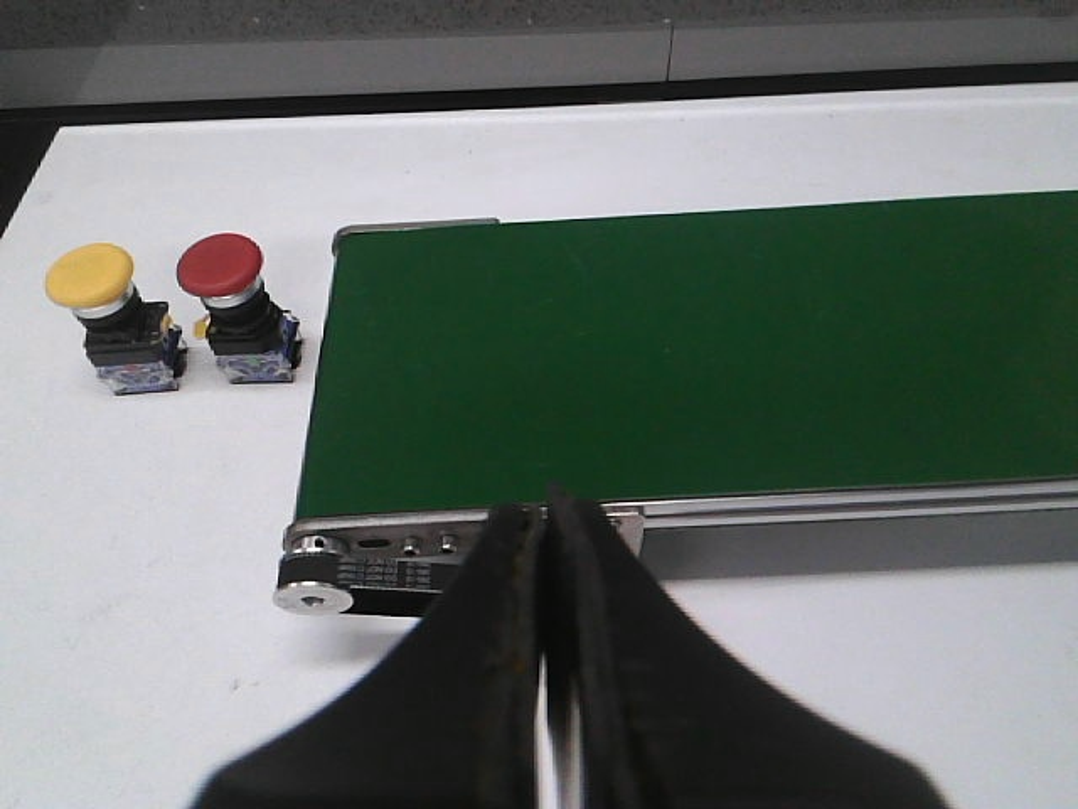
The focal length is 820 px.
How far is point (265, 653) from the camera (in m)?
0.345
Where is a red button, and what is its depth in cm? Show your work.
Location: (219, 265)
Edges: (176, 268), (262, 261)
Apparent size = sqrt((262 - 176)^2 + (268 - 261)^2) = 86 px
Actual size: about 3.8 cm
Distance = focal length * actual size / apparent size = 820 * 3.8 / 86 = 36.2 cm
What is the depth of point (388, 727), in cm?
6.4
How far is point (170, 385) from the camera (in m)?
0.425
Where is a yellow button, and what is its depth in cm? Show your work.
Location: (91, 277)
Edges: (48, 275), (132, 275)
Apparent size = 132 - 48 = 84 px
Actual size: about 3.7 cm
Distance = focal length * actual size / apparent size = 820 * 3.7 / 84 = 36.1 cm
